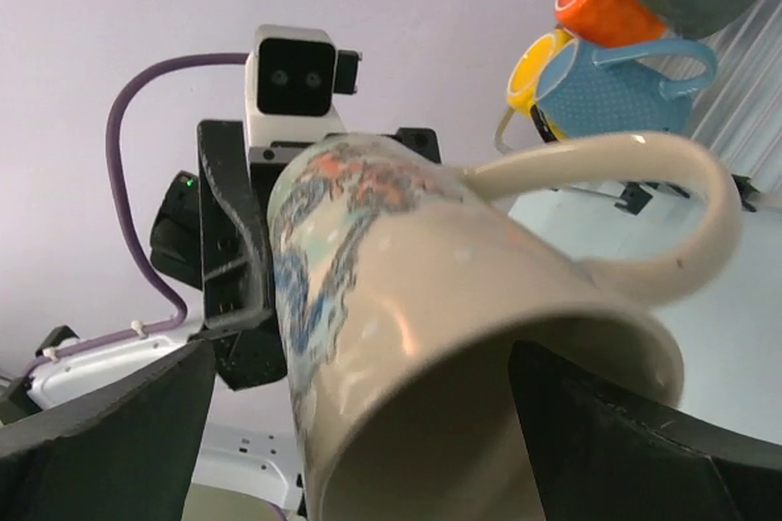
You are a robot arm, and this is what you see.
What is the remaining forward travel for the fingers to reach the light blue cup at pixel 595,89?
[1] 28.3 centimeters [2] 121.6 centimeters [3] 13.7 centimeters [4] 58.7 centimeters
1
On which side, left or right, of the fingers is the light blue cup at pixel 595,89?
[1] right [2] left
1
